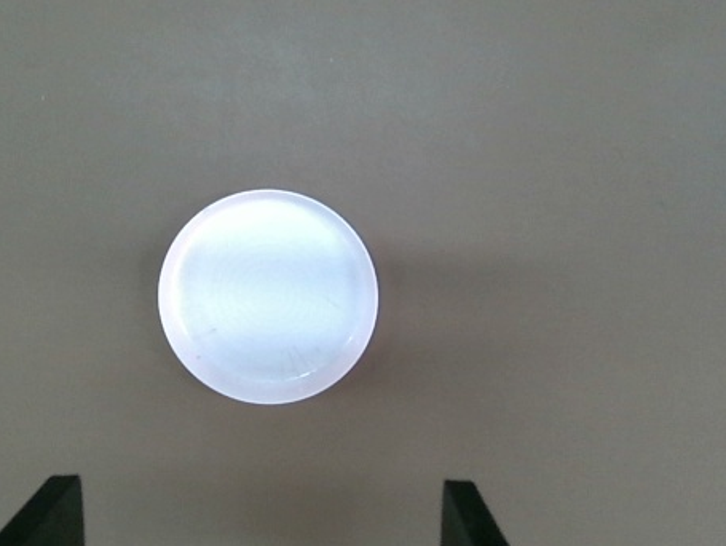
> Please tell me the depth of pixel (236, 5) as seen from the camera.
(A) 0.489 m (B) 0.311 m
A
> In this picture, how far from the camera is pixel (329, 99)?
(A) 0.508 m (B) 0.813 m (C) 1.300 m (D) 2.081 m
A
> What distance separates pixel (422, 238) from the camera?
(A) 0.341 m (B) 0.837 m (C) 1.312 m (D) 0.535 m
D
> Distance of pixel (626, 286) from camera < 0.7 m?
(A) No (B) Yes
B
> Give the depth of pixel (345, 273) relative to the camera.
(A) 0.529 m (B) 1.003 m
A
> What's the depth of pixel (487, 495) in this frame?
(A) 0.138 m (B) 0.067 m (C) 0.580 m (D) 0.283 m
C
